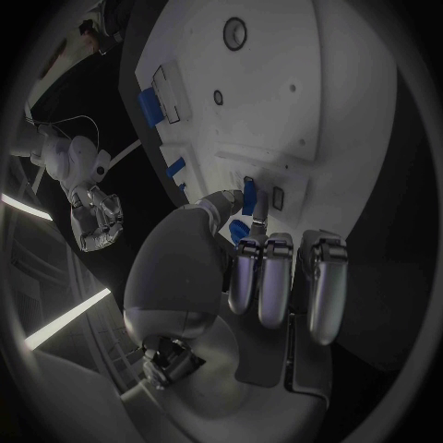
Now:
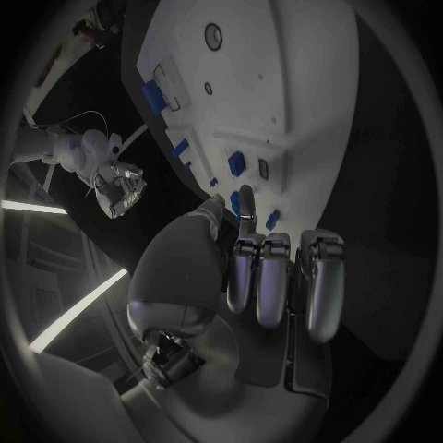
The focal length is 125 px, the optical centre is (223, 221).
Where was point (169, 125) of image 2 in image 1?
[164, 141]
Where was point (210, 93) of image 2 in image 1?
[220, 104]
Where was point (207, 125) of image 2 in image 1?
[209, 142]
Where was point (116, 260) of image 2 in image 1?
[100, 278]
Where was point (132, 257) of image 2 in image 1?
[117, 275]
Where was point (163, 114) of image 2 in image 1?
[159, 128]
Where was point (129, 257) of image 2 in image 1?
[113, 277]
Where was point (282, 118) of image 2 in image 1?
[313, 141]
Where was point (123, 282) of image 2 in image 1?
[106, 302]
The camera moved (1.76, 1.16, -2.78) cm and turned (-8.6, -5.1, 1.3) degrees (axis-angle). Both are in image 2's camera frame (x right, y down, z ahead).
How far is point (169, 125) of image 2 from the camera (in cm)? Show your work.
In image 1: (164, 141)
Lens distortion: too large to triangulate
Depth ≈ 28.1 cm
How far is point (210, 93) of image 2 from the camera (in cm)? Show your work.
In image 1: (220, 104)
Lens distortion: too large to triangulate
Depth ≈ 11.1 cm
